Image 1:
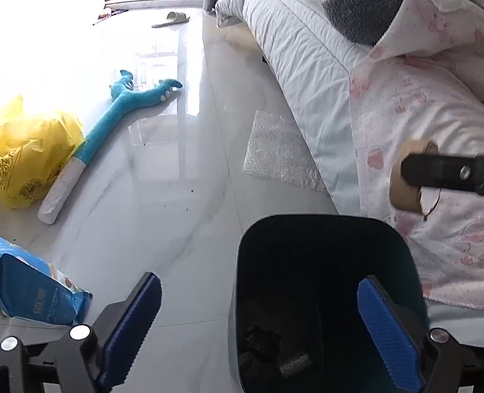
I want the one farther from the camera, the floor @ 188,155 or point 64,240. the floor @ 188,155
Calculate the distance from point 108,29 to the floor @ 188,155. 1193 millimetres
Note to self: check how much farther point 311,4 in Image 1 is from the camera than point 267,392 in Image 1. 149 millimetres
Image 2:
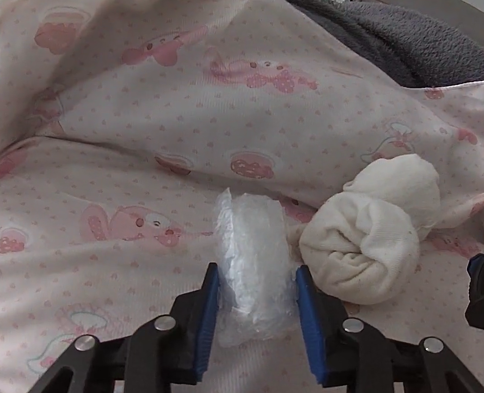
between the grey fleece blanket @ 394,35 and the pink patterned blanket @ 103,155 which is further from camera the grey fleece blanket
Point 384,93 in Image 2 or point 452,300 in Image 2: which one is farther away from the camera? point 384,93 in Image 2
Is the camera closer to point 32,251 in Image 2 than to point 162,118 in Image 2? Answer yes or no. yes
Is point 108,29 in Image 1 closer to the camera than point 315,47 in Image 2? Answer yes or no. no
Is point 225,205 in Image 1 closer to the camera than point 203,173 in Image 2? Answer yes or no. no
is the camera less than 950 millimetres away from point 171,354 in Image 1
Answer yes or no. yes
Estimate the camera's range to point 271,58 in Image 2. 189 millimetres
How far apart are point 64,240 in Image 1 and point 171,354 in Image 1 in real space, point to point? 347 millimetres
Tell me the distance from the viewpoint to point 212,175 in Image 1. 707 millimetres
